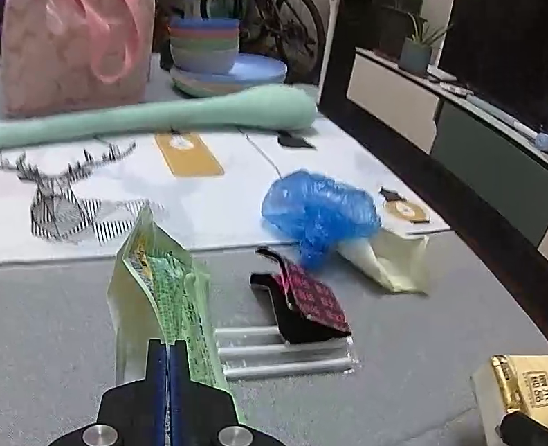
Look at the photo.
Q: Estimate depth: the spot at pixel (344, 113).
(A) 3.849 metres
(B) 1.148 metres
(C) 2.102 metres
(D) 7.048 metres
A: C
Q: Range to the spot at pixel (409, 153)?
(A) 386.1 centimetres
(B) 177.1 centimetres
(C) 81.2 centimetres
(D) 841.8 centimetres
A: B
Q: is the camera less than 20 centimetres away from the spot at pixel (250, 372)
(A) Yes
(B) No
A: B
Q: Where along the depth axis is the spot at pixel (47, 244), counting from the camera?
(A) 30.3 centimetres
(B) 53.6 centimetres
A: A
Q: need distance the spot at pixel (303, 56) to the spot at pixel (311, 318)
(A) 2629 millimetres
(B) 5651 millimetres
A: A
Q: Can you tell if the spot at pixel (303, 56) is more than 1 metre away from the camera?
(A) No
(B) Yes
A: B
